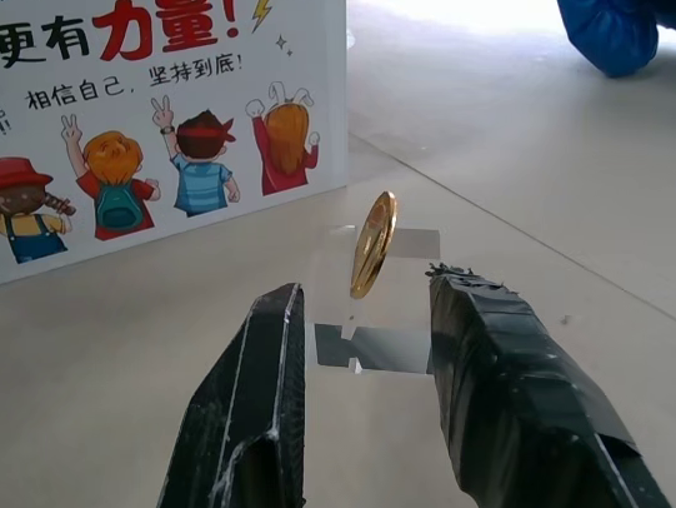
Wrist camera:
<question>Am I right that the spot at (51, 149) is closer to the camera than the spot at (599, 232), or not? Answer yes or no.</question>
<answer>Yes.</answer>
<question>Out of the spot at (208, 94) and the spot at (253, 342), which one is the farther away?</question>
<answer>spot at (208, 94)</answer>
<question>Estimate, in the real 3D scene, the distance from the spot at (4, 49) to the spot at (208, 94). Report lengths in centimeters. A rough figure will do. Number only.</question>
<answer>6</answer>
<question>the spot at (85, 240) or the spot at (4, 49) nearer to camera</question>
<answer>spot at (4, 49)</answer>
<question>Depth reading at the spot at (149, 143)? Report lengths in centimeters. A rough figure will do. Number only.</question>
<answer>18</answer>
